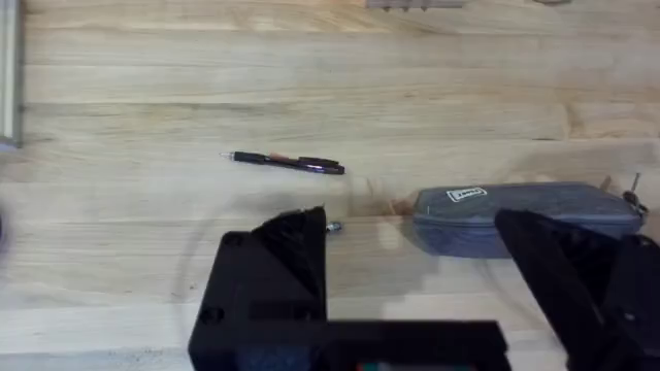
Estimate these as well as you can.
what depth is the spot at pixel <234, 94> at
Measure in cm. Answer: 44.6 cm.
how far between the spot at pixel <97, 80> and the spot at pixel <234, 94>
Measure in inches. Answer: 6.2 in.
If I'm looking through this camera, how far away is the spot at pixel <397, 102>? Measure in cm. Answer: 45.8 cm.
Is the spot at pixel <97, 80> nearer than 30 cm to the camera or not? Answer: No.
